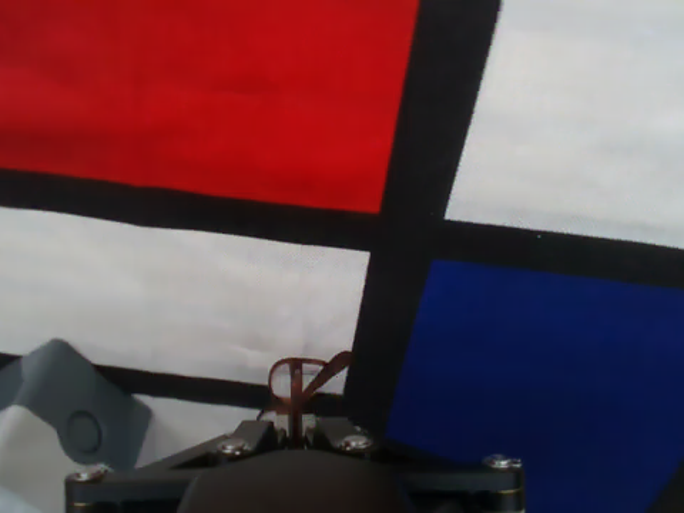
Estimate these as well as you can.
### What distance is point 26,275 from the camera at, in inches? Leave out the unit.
11.8

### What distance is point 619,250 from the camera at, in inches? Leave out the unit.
10.8

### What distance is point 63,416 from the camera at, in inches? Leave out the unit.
12.0

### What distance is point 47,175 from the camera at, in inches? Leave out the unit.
10.4

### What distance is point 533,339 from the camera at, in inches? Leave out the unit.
12.2

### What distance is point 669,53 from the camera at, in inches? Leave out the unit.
8.8

